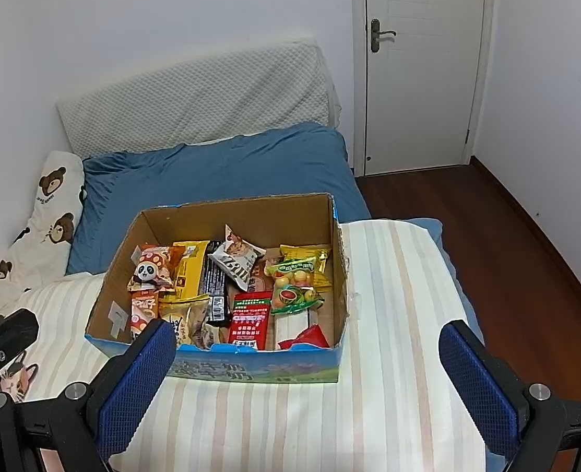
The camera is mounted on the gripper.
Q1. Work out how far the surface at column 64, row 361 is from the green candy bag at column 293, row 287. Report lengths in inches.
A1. Approx. 17 in

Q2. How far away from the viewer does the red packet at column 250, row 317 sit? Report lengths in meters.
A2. Approx. 0.46 m

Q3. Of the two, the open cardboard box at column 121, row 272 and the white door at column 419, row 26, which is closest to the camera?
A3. The open cardboard box

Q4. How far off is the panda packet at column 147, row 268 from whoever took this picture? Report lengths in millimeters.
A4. Approx. 468 mm

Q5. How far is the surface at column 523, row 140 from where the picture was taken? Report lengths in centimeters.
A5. Approx. 148 cm

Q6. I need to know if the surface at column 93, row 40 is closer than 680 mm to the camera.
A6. No

